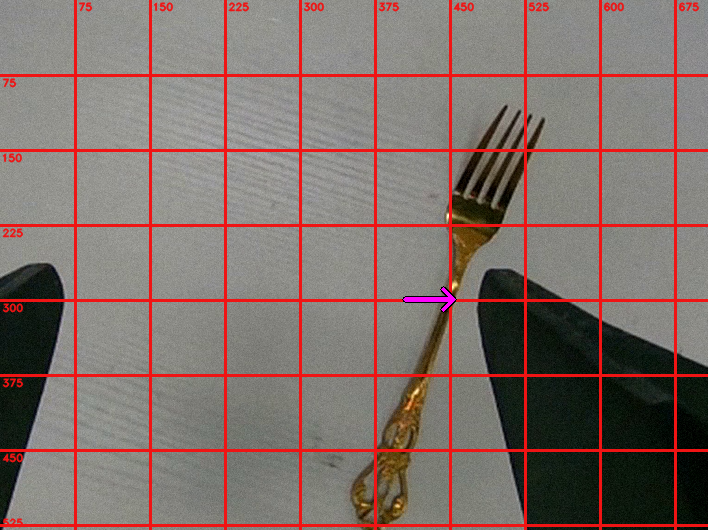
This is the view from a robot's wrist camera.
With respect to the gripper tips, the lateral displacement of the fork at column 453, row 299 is 77 mm to the right.
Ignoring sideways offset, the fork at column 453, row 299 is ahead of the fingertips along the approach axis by 96 mm.
